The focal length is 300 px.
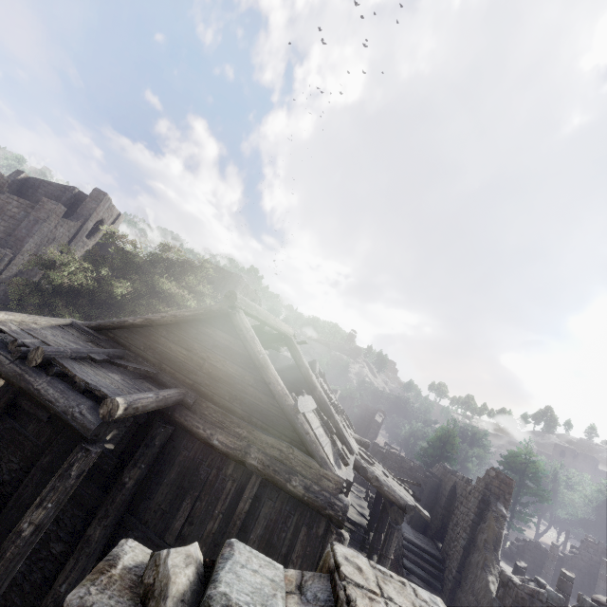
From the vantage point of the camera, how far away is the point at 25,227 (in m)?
25.4

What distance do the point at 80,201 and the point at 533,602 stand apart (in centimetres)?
4799

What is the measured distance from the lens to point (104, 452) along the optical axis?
24.5 feet

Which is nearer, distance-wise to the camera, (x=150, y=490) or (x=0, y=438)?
(x=150, y=490)

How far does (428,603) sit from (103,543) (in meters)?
7.20

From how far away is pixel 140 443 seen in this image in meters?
7.40

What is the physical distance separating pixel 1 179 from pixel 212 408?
32.5 metres

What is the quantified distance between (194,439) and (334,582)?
573 cm

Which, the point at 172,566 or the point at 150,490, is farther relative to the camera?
the point at 150,490

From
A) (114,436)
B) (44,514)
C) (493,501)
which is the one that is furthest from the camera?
(493,501)

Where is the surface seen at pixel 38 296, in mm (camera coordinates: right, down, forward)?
(-15517, -416, 17766)

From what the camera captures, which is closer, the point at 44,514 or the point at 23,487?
the point at 44,514

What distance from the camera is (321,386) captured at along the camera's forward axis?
13984mm

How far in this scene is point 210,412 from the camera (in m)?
7.70

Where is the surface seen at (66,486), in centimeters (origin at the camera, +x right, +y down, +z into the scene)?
(-418, 322, 536)

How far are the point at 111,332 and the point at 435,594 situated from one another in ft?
66.7

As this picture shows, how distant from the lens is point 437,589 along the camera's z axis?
53.5 feet

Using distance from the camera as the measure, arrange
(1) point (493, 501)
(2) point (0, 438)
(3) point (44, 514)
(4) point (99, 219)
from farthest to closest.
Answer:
(4) point (99, 219) > (1) point (493, 501) > (2) point (0, 438) > (3) point (44, 514)

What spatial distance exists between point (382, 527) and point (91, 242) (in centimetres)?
3825

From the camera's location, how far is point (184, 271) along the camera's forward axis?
954 inches

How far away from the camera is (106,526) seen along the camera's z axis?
6707 mm

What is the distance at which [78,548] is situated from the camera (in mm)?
6555

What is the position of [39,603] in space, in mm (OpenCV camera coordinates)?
(-5684, 6460, 6531)
